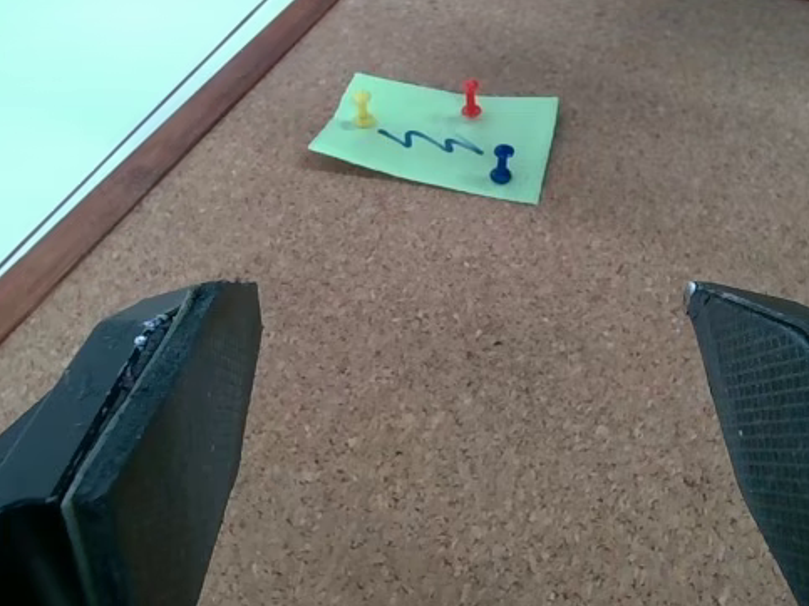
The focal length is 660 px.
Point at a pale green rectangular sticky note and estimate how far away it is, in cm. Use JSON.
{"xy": [448, 154], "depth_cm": 23.5}
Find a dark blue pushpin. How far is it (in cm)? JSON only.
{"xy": [504, 151], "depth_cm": 22.0}
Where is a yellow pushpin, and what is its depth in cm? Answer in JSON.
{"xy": [362, 121], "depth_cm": 24.6}
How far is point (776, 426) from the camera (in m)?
0.080
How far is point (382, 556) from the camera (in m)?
0.152
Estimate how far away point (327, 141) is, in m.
0.240
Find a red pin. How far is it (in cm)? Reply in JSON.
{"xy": [471, 109], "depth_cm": 24.4}
